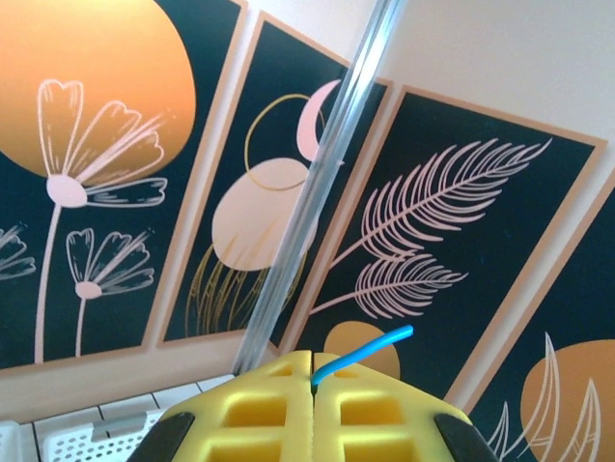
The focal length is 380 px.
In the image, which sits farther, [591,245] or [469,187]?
[469,187]

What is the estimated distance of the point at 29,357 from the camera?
0.58 m

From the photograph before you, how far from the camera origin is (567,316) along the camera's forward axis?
1.644ft

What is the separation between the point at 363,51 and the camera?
71.1cm

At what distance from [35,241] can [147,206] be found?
0.15 meters

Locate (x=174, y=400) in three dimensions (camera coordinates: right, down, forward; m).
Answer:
(-0.272, 0.345, 0.770)

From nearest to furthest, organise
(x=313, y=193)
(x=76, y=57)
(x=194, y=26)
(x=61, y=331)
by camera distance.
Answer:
(x=76, y=57), (x=194, y=26), (x=61, y=331), (x=313, y=193)

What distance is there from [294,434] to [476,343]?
60.0 centimetres

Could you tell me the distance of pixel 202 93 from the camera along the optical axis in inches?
22.25

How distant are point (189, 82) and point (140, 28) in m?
0.09

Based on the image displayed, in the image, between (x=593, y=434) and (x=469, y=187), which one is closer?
(x=593, y=434)

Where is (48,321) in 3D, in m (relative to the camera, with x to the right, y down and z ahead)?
(-0.397, 0.138, 0.576)

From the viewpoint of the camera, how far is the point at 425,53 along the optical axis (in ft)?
2.14

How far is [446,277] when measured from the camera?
61.8 centimetres

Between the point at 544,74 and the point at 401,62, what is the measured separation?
0.24 meters

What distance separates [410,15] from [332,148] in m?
0.27

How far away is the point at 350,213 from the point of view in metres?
0.76

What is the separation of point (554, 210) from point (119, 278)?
0.66 m

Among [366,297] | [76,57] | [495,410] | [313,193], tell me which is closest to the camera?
[76,57]

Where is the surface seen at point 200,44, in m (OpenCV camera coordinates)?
(-0.150, -0.260, 0.530)

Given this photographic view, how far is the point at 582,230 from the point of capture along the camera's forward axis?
493mm

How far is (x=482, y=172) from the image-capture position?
58.4 centimetres

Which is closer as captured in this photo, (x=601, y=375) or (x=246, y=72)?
(x=601, y=375)
